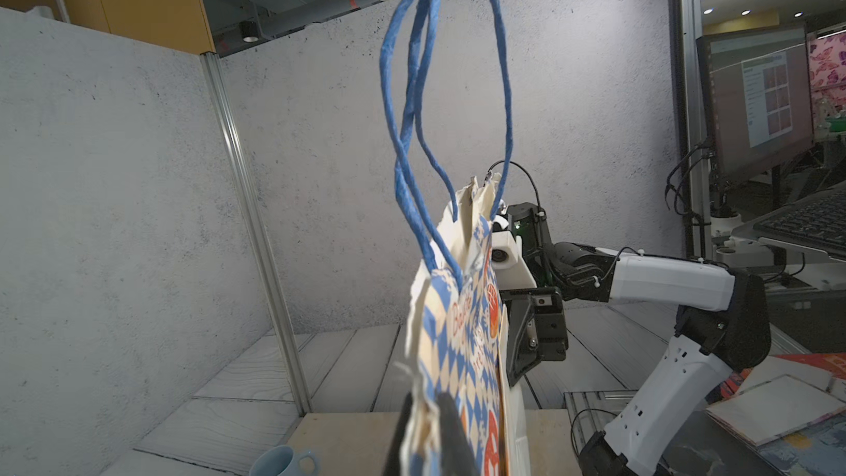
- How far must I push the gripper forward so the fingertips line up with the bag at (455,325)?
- about 32 millimetres
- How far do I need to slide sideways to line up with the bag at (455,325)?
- 14 millimetres to the right
